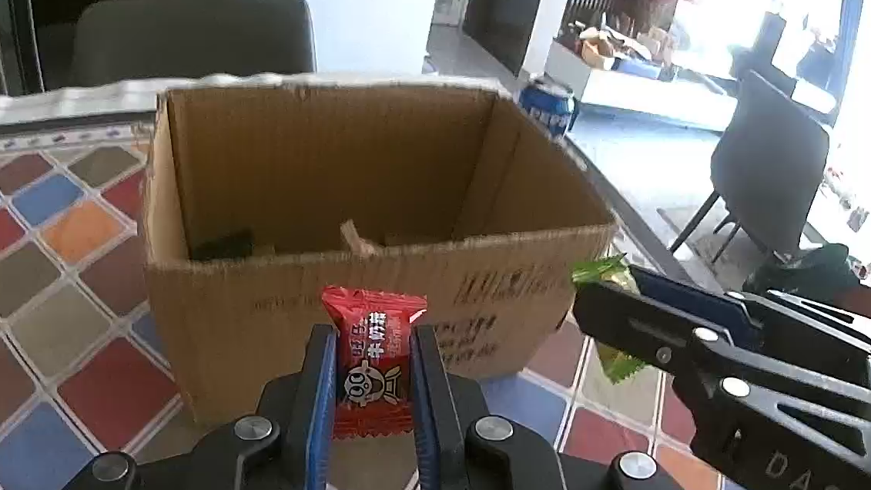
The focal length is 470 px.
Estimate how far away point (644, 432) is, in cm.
28.9
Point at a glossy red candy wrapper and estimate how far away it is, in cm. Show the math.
Position in the image: (374, 362)
Endpoints: (374, 290), (374, 437)
Apparent size = 437 - 290 = 147 px
Actual size ≈ 4.0 cm
Depth = focal length × actual size / apparent size = 470 × 4.0 / 147 = 12.8 cm
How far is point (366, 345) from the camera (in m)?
0.118
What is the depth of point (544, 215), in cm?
29.3
